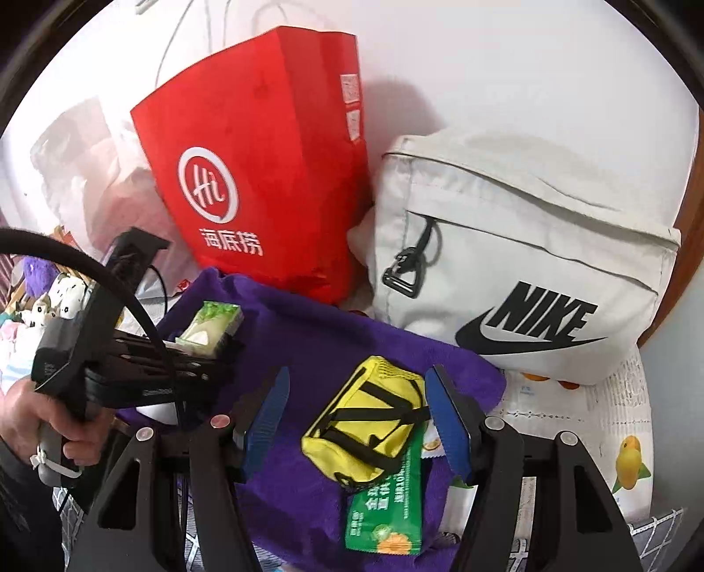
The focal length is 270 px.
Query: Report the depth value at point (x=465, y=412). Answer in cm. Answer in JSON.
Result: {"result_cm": 7.9}
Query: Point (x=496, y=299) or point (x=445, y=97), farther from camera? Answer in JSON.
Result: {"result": "point (x=445, y=97)"}
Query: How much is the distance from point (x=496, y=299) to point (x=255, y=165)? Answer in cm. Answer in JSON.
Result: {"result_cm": 20.8}
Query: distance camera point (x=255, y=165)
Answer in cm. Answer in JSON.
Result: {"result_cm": 17.9}
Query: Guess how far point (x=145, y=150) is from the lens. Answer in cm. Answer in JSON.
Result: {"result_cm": 20.1}
